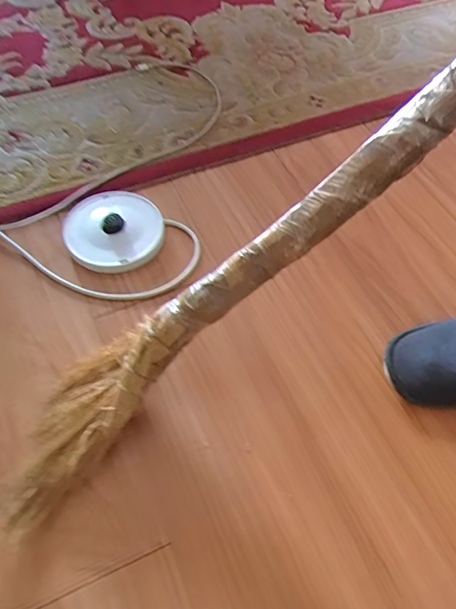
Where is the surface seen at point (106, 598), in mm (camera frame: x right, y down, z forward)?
(-123, 295, 453)

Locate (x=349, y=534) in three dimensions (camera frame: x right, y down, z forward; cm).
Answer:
(13.3, 25.1, 49.4)

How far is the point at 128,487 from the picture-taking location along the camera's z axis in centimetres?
50.5

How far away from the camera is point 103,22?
3.409 feet

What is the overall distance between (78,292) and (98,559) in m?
0.340

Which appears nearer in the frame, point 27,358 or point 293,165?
point 27,358

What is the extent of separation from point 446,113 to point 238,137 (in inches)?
20.21

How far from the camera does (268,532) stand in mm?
491

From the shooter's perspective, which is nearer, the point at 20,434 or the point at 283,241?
the point at 283,241

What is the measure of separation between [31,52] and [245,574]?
40.75 inches

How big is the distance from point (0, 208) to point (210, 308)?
0.448m

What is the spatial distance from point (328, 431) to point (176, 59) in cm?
81.5

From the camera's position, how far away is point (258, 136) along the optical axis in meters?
0.848

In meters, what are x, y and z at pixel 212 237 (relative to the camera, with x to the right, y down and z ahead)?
(-0.030, -0.126, 0.856)

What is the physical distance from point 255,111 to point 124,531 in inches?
29.25

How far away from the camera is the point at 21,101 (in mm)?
870

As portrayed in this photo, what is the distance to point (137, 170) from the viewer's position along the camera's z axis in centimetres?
77.8

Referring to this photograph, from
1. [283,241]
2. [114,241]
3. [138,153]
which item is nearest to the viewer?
[283,241]

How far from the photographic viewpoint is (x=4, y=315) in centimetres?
64.4

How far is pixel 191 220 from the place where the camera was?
82.6cm

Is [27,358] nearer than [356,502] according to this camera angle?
No

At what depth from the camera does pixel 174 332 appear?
0.497 m

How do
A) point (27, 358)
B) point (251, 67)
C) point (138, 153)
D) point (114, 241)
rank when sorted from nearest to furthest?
point (27, 358) < point (114, 241) < point (138, 153) < point (251, 67)
